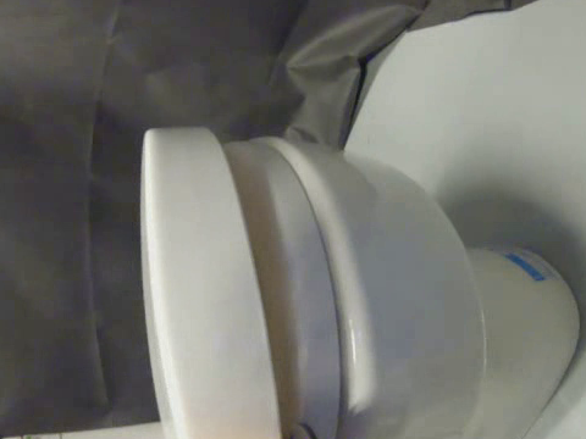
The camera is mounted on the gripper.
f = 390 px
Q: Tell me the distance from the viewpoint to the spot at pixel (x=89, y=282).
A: 0.856 m.
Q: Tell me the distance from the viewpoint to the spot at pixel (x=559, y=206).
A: 0.450 m.
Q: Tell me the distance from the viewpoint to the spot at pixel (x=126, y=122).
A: 0.809 m.
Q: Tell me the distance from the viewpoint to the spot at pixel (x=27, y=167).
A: 0.714 m.
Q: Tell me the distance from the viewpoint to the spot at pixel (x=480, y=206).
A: 0.588 m.
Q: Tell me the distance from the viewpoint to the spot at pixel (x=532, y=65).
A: 0.500 m.
